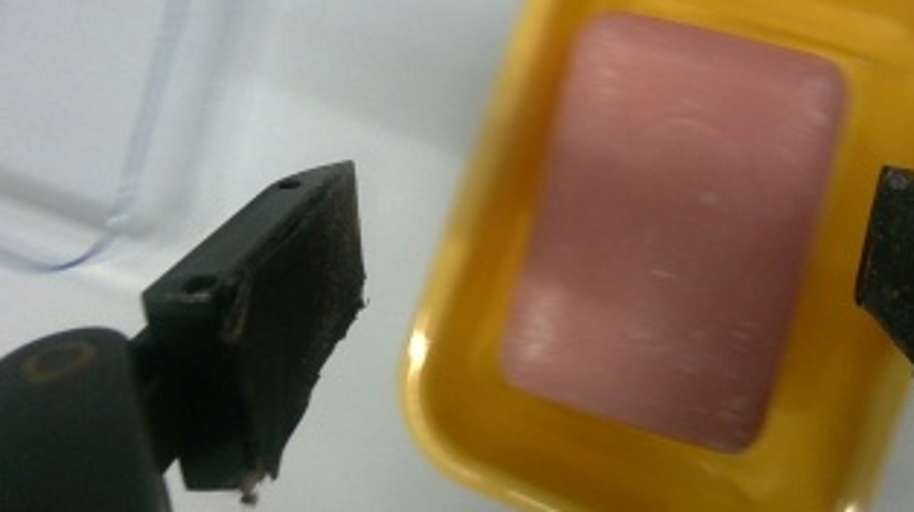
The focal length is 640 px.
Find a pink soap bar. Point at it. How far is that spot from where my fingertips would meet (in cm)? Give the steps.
Where the fingertips would meet: at (596, 208), depth ≈ 11.2 cm
Pink soap bar: at (700, 120), depth ≈ 11.5 cm
Forward = object depth - fingertip depth = 11.5 - 11.2 = 0.3 cm
Right of the fingertips ≈ 1.9 cm
Down from the fingertips ≈ -1.6 cm
Straight-line distance = √(forward² + right² + down²) = √(0.3² + 1.9² + (-1.6)²) = 2.5 cm
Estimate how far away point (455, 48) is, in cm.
16.6
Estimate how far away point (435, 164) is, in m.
0.166
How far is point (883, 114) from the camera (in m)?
0.135
